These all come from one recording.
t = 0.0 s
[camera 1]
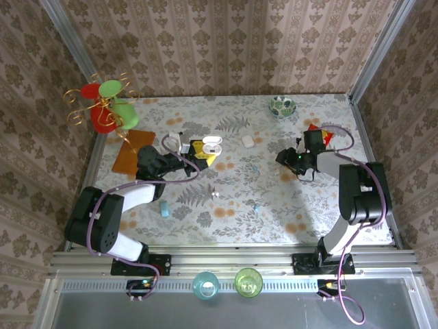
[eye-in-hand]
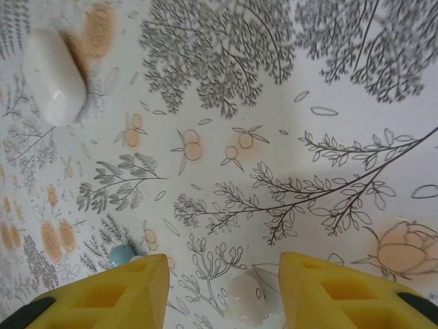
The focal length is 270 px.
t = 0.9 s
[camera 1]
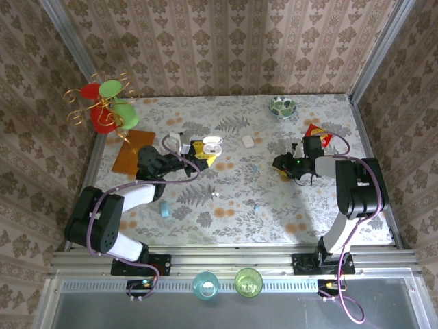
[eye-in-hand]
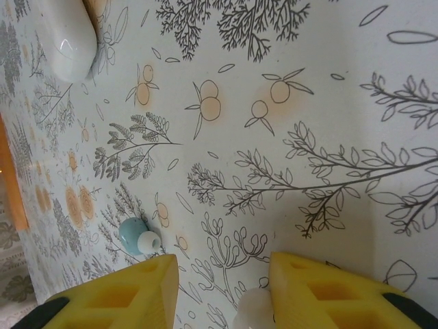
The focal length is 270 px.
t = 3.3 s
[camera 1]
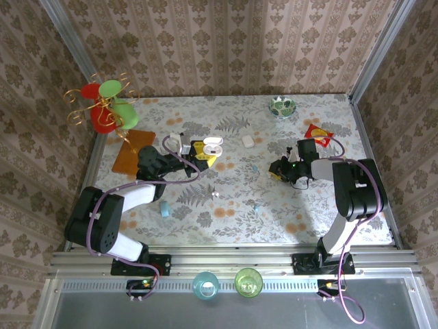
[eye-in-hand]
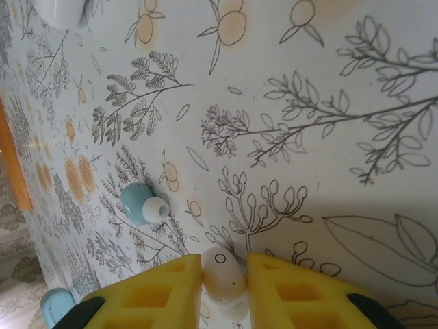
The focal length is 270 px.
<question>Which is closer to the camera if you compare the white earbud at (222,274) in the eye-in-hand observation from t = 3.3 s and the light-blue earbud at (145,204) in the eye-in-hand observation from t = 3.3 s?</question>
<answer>Measured from the camera, the closer of the white earbud at (222,274) in the eye-in-hand observation from t = 3.3 s and the light-blue earbud at (145,204) in the eye-in-hand observation from t = 3.3 s is the white earbud.</answer>
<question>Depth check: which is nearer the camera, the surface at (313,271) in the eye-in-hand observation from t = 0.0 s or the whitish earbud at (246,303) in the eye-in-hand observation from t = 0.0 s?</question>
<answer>Of the surface at (313,271) in the eye-in-hand observation from t = 0.0 s and the whitish earbud at (246,303) in the eye-in-hand observation from t = 0.0 s, nearest the camera position is the surface at (313,271) in the eye-in-hand observation from t = 0.0 s.</answer>
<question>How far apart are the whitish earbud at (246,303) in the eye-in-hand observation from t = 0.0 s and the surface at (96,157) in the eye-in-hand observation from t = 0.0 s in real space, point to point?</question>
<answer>The straight-line distance between the whitish earbud at (246,303) in the eye-in-hand observation from t = 0.0 s and the surface at (96,157) in the eye-in-hand observation from t = 0.0 s is 5.4 inches.</answer>
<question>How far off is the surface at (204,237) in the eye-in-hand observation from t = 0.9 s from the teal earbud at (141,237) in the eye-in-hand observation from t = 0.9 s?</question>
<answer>The real-world distance between the teal earbud at (141,237) in the eye-in-hand observation from t = 0.9 s and the surface at (204,237) in the eye-in-hand observation from t = 0.9 s is approximately 1.7 inches.</answer>
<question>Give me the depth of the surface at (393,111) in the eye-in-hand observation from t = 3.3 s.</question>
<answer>The surface at (393,111) in the eye-in-hand observation from t = 3.3 s is at a depth of 2.1 inches.</answer>
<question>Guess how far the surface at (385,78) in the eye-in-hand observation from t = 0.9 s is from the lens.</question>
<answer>The camera's distance to the surface at (385,78) in the eye-in-hand observation from t = 0.9 s comes out to 2.4 inches.</answer>
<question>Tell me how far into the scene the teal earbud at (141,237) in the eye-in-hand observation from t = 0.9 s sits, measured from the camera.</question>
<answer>From where the picture was taken, the teal earbud at (141,237) in the eye-in-hand observation from t = 0.9 s is about 5.6 inches away.</answer>
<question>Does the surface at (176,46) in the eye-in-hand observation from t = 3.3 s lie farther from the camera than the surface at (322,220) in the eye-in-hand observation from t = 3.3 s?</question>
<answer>Yes.</answer>
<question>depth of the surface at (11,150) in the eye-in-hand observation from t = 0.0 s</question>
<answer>Seen from the camera, the surface at (11,150) in the eye-in-hand observation from t = 0.0 s lies at a depth of 11.1 inches.</answer>
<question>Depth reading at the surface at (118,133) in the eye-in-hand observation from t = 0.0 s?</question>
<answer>Along the camera's viewing axis, the surface at (118,133) in the eye-in-hand observation from t = 0.0 s is 6.5 inches out.</answer>
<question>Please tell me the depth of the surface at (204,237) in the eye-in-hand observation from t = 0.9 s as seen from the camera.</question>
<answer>Measured from the camera, the surface at (204,237) in the eye-in-hand observation from t = 0.9 s is 4.7 inches away.</answer>
